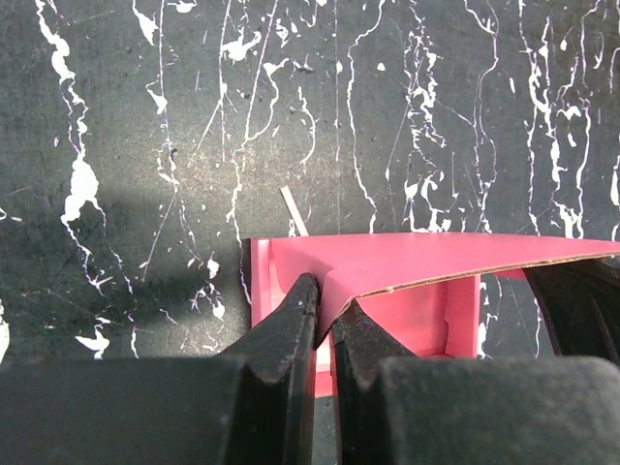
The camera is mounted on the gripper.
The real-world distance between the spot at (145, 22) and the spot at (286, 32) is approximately 0.068 metres.
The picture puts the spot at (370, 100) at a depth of 0.239 metres.
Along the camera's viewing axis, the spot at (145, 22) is 0.195 metres out.
